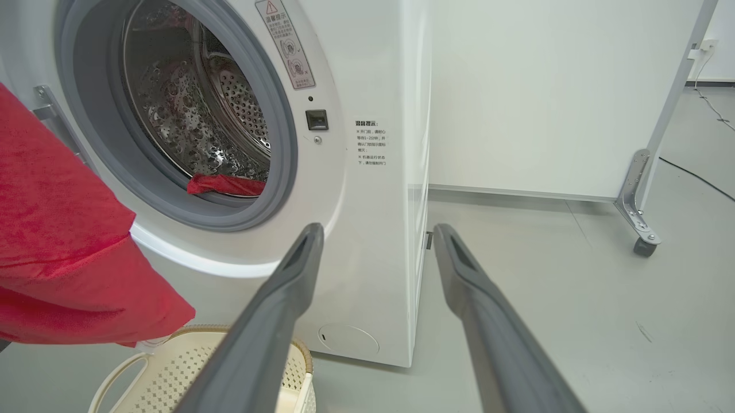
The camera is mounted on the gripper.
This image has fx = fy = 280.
camera range to the white wheeled panel at (545, 85)	26 in
the spot at pixel (78, 174) z-depth	8 in
depth reading for the spot at pixel (618, 273)	26 in
the spot at pixel (457, 279) or the spot at pixel (606, 196) in front	the spot at pixel (457, 279)
the spot at pixel (53, 115) depth	14 in
